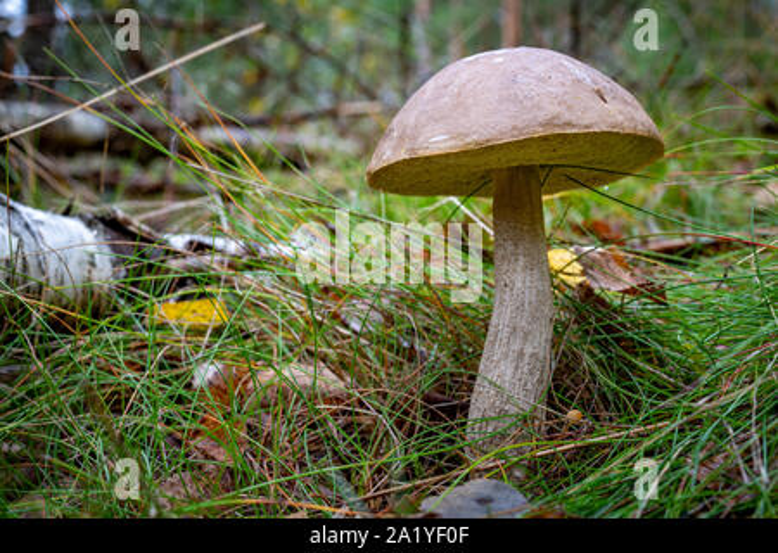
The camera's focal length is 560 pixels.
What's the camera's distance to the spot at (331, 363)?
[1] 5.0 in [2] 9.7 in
2
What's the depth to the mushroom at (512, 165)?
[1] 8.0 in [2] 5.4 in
1
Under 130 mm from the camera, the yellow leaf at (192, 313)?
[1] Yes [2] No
2
